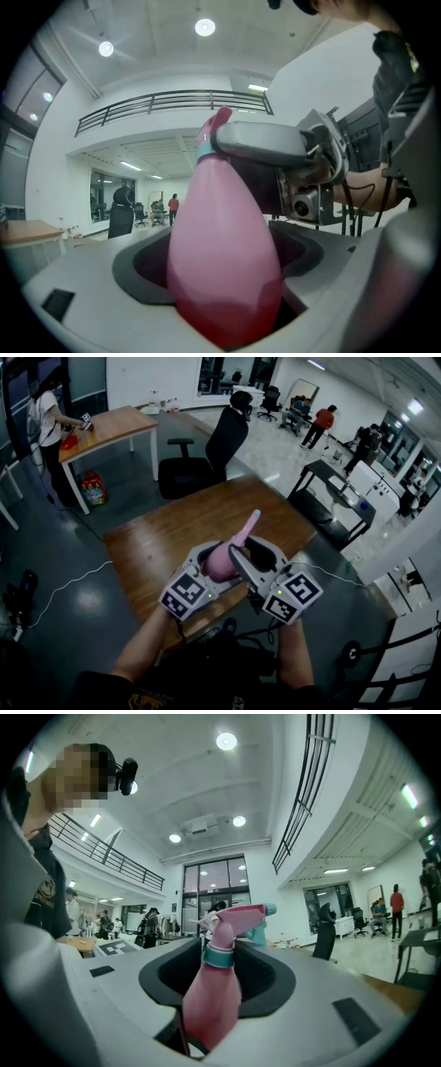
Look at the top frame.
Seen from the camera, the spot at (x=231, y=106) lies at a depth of 2.07 meters.
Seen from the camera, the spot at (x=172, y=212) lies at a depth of 3.56 meters.
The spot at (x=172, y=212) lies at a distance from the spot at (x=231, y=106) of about 3.91 meters.
